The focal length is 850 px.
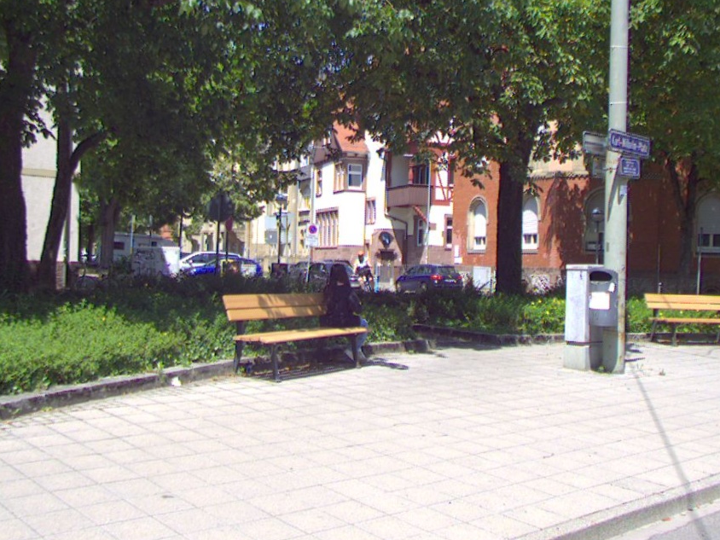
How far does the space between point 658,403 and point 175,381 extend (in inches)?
191

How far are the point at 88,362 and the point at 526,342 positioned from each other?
8182 millimetres

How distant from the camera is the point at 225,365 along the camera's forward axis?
8.81 meters

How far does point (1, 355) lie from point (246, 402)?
208cm

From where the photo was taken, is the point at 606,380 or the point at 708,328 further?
the point at 708,328

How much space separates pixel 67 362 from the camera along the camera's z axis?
7145 millimetres

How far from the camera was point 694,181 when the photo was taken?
33.7 meters

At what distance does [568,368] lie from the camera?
36.1 feet

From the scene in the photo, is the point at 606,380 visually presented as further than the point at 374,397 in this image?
Yes

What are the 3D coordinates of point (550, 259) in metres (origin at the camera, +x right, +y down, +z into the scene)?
(8.10, -0.40, 37.19)

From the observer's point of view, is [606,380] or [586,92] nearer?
[606,380]

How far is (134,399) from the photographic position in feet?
23.2

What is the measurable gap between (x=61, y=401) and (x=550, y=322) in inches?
387

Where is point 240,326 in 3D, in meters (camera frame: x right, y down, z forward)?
(-1.36, 0.62, 9.51)

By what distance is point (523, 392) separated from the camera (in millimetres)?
8822

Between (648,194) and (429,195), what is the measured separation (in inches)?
532

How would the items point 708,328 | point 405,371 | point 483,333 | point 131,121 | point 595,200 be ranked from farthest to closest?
1. point 595,200
2. point 708,328
3. point 131,121
4. point 483,333
5. point 405,371

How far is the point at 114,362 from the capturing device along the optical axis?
782 cm

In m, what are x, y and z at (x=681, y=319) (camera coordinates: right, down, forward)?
(5.46, 0.82, 15.02)

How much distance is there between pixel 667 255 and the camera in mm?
37064

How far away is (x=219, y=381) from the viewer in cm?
828

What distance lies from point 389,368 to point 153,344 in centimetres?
287

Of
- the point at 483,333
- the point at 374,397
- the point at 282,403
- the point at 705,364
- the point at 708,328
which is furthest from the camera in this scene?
the point at 708,328
